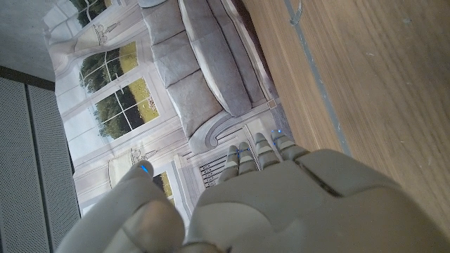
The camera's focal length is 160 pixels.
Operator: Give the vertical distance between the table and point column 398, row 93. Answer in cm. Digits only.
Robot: 0.0
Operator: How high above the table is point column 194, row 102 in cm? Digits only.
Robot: 28.2
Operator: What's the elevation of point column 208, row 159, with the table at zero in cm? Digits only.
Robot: 28.6
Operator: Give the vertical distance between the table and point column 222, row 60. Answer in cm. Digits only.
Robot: 14.0
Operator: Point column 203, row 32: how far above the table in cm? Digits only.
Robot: 17.7
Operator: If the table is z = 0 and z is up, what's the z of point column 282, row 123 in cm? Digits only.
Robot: 1.8
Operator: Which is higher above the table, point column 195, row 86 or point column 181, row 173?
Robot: point column 181, row 173
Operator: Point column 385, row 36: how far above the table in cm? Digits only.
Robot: 0.0
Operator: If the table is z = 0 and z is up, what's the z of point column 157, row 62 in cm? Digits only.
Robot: 36.6
